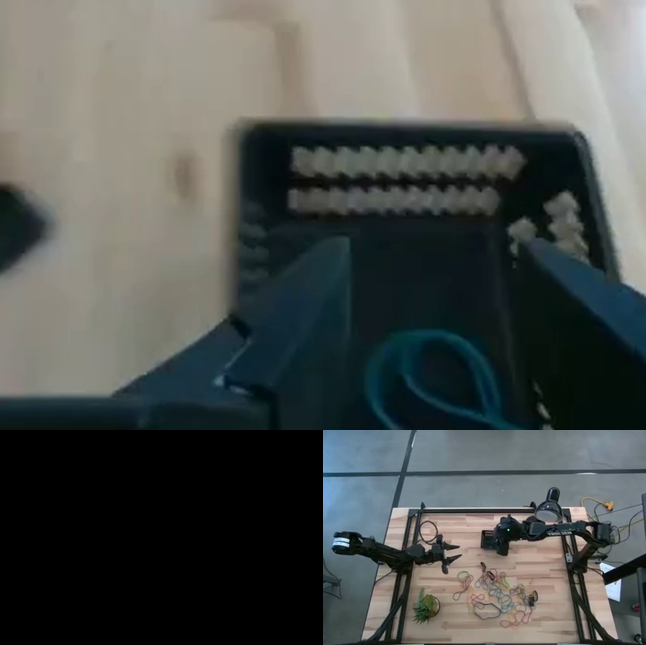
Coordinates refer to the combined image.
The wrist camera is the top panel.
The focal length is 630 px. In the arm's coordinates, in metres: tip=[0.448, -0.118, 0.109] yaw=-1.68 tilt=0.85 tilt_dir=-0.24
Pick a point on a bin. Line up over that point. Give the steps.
Bin: pixel (410, 170)
Going straight down, the gripper lands at: (367, 373)
Gap right in the image: about 0.009 m
Gap up in the image: about 0.059 m
Image right, in the arm's axes = (cos(yaw), sin(yaw)) = (cos(-1.68), sin(-1.68)) = (-0.109, -0.994)
Image up, in the arm's axes = (-sin(yaw), cos(yaw)) = (0.994, -0.109)
Move = gap right * image right + gap up * image up = 0.009 * (-0.109, -0.994) + 0.059 * (0.994, -0.109) = (0.058, -0.015) m
Goal = tip + move = (0.448, -0.118) + (0.058, -0.015) = (0.506, -0.133) m
Length of the move = sqrt(0.058^2 + (-0.015)^2) = 0.060 m
Lined up before the move (within 0.02 m)? 0.060 >= 0.02, so no
